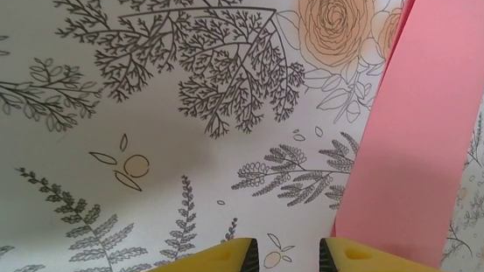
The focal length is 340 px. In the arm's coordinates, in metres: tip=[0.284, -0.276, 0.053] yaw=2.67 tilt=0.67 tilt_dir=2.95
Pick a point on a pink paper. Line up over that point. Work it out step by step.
Pink paper: at (396, 210)
Spot straight below the gripper: (224, 199)
Offset right in the image ≈ 0.102 m
Offset up in the image ≈ -0.039 m
Image right, in the arm's axes = (cos(yaw), sin(yaw)) = (cos(2.67), sin(2.67)) = (-0.891, 0.454)
Image up, in the arm's axes = (-sin(yaw), cos(yaw)) = (-0.454, -0.891)
Move = offset right · image right + offset up · image up = 0.102 · (-0.891, 0.454) + (-0.039) · (-0.454, -0.891) = (-0.073, 0.081) m
Goal = tip + move = (0.284, -0.276) + (-0.073, 0.081) = (0.211, -0.195) m
Distance to move = √((-0.073)² + 0.081²) = 0.109 m
Lined up before the move (within 0.02 m)? 0.109 ≥ 0.02, so no
